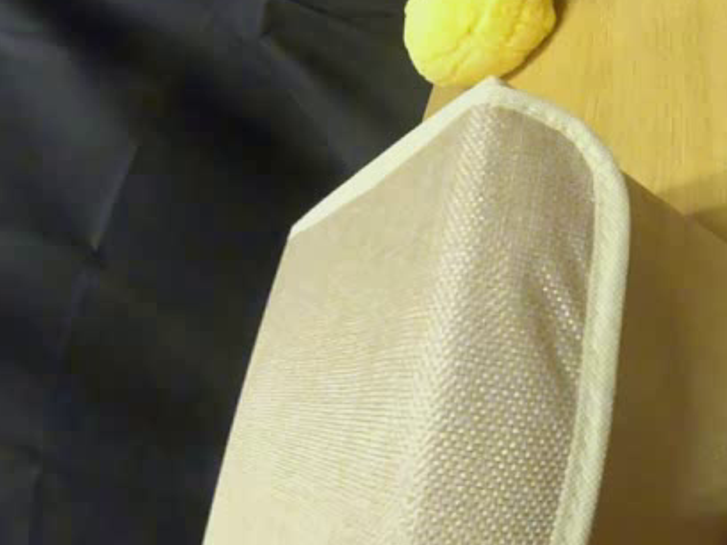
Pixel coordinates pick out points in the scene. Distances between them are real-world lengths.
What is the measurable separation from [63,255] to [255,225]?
13.01 inches

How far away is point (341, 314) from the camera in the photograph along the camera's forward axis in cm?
19.8

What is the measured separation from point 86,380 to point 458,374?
850mm

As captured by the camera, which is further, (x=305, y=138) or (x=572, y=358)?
(x=305, y=138)

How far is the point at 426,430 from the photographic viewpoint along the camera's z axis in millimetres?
126

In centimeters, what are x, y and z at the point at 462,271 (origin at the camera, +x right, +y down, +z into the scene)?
(2.4, 0.0, 14.1)

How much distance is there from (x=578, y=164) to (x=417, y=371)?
0.080m

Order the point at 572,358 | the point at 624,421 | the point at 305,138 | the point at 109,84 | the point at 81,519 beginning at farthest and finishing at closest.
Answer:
the point at 305,138, the point at 109,84, the point at 81,519, the point at 624,421, the point at 572,358

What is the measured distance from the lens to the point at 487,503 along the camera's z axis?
0.118m

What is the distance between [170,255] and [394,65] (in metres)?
0.561

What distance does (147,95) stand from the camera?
93.8cm

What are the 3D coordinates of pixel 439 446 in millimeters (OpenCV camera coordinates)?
(16, 44, 123)

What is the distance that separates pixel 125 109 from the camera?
0.920 meters

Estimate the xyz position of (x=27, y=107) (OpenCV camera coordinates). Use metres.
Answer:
(-0.582, -0.335, 0.852)

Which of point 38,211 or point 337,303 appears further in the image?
point 38,211

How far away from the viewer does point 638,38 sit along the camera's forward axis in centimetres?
39.3

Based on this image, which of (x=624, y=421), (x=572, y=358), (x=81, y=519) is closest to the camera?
(x=572, y=358)

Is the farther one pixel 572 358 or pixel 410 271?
pixel 410 271

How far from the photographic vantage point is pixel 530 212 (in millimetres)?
146

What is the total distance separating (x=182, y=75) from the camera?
970 millimetres

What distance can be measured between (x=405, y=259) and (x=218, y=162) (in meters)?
0.877

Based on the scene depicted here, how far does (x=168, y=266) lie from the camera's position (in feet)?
2.998

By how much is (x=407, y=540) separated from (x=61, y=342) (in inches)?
33.79
